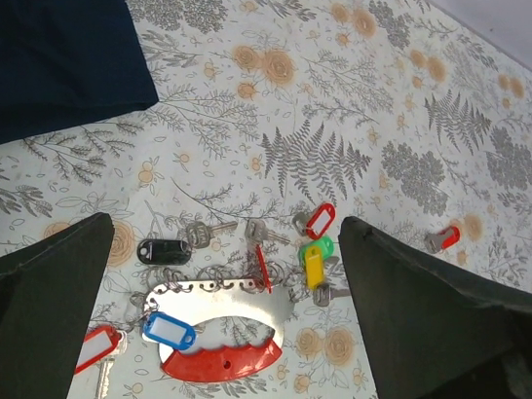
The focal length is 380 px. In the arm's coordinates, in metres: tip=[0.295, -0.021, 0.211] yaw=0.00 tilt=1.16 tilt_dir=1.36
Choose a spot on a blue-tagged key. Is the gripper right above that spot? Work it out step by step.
Blue-tagged key: pixel (166, 330)
Going straight down, the gripper lands at: (122, 246)
Gap right in the picture ≈ 0.040 m
Gap up in the picture ≈ -0.069 m
Picture right, in the arm's axes = (cos(yaw), sin(yaw)) = (cos(0.00), sin(0.00)) = (1.000, 0.000)
Picture up, in the arm's axes = (-sin(yaw), cos(yaw)) = (0.000, 1.000)
Move = gap right * picture right + gap up * picture up = 0.040 * (1.000, 0.000) + (-0.069) * (0.000, 1.000) = (0.040, -0.069) m
New position = tip + move = (0.295, -0.021) + (0.040, -0.069) = (0.335, -0.090) m
Length of the move = sqrt(0.040^2 + (-0.069)^2) = 0.080 m
Lined up (within 0.02 m)? 0.080 >= 0.02, so no
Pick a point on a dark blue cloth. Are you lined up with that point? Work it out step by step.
Dark blue cloth: pixel (29, 51)
Going straight down, the gripper lands at: (122, 246)
Gap right in the picture ≈ -0.087 m
Gap up in the picture ≈ 0.146 m
Picture right, in the arm's axes = (cos(yaw), sin(yaw)) = (cos(0.00), sin(0.00)) = (1.000, 0.000)
Picture up, in the arm's axes = (-sin(yaw), cos(yaw)) = (0.000, 1.000)
Move = gap right * picture right + gap up * picture up = -0.087 * (1.000, 0.000) + 0.146 * (0.000, 1.000) = (-0.087, 0.146) m
New position = tip + move = (0.295, -0.021) + (-0.087, 0.146) = (0.208, 0.125) m
Length of the move = sqrt((-0.087)^2 + 0.146^2) = 0.170 m
Lined up (within 0.02 m)? 0.170 >= 0.02, so no
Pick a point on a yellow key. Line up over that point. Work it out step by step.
Yellow key: pixel (313, 260)
Going straight down, the gripper lands at: (122, 246)
Gap right in the picture ≈ 0.194 m
Gap up in the picture ≈ -0.010 m
Picture right, in the arm's axes = (cos(yaw), sin(yaw)) = (cos(0.00), sin(0.00)) = (1.000, 0.000)
Picture up, in the arm's axes = (-sin(yaw), cos(yaw)) = (0.000, 1.000)
Move = gap right * picture right + gap up * picture up = 0.194 * (1.000, 0.000) + (-0.010) * (0.000, 1.000) = (0.194, -0.010) m
New position = tip + move = (0.295, -0.021) + (0.194, -0.010) = (0.489, -0.031) m
Length of the move = sqrt(0.194^2 + (-0.010)^2) = 0.194 m
Lined up already (within 0.02 m)? 0.194 >= 0.02, so no
